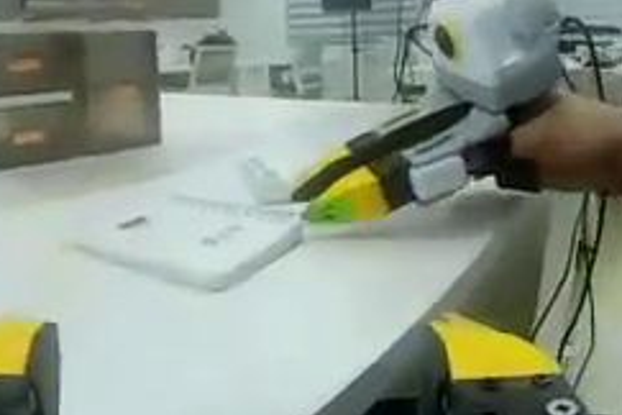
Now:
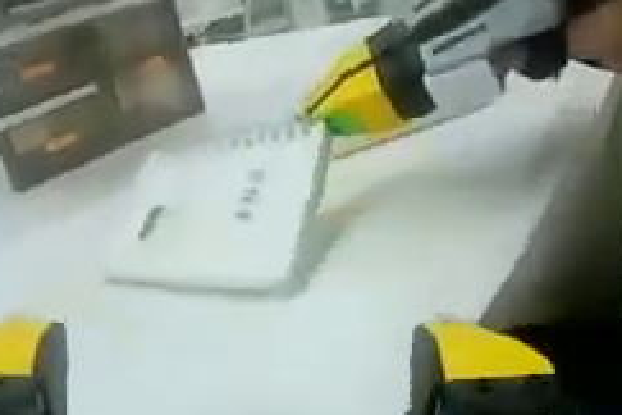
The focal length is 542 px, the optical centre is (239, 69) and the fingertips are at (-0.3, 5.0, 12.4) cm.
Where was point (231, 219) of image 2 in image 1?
[197, 245]
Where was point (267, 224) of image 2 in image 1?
[231, 256]
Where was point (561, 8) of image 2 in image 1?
[507, 121]
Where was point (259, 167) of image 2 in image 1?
[227, 211]
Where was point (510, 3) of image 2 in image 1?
[471, 119]
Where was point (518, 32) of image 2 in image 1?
[477, 137]
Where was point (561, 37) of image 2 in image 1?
[508, 141]
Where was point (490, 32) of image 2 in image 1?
[457, 138]
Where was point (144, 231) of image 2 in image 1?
[110, 239]
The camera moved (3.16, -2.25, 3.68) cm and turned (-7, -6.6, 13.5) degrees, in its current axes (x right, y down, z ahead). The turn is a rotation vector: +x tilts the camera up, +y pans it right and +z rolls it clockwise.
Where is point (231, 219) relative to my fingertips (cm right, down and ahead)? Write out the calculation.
Same point in image 1: (197, 245)
Lens distortion: small
Corrected for the turn = (197, 245) rotated by (7, 6.6, -13.5) degrees = (293, 173)
Shift in x = 293 − 231 = 62 px
Pixels from centre = 293 − 239 = 54 px
Depth = (focal length × move right − pixels from centre × move ahead) / shift = (542 × 3.16 − 54 × 3.68) / 62 = (1712.72 − 198.72) / 62 = 1514 / 62 = 24.4 cm
Right of the camera ≈ -0.4 cm
Down from the camera ≈ 6.9 cm
From the fingertips = (right, down, depth) − fingertips = (-0.4, 6.9, 24.4) − (-0.3, 5.0, 12.4) = (-0.1, 1.9, 12.0) cm
Between the fingers? no
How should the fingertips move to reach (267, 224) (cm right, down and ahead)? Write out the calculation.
Same point in image 1: (231, 256)
Lens distortion: small
Corrected for the turn = (231, 256) rotated by (7, 6.6, -13.5) degrees = (328, 176)
Shift in x = 328 − 267 = 61 px
Pixels from centre = 328 − 239 = 89 px
Depth = (focal length × move right − pixels from centre × move ahead) / shift = (542 × 3.16 − 89 × 3.68) / 61 = (1712.72 − 327.52) / 61 = 1385.2 / 61 = 22.7 cm
Right of the camera = (x − centre x) × depth / focal length = (267 − 239) × 22.7 / 542 = 1.2 cm
Down from the camera = (y − centre y) × depth / focal length = (224 − 69) × 22.7 / 542 = 6.5 cm
From the fingertips = (right, down, depth) − fingertips = (1.2, 6.5, 22.7) − (-0.3, 5.0, 12.4) = (1.5, 1.5, 10.3) cm
Between the fingers? no
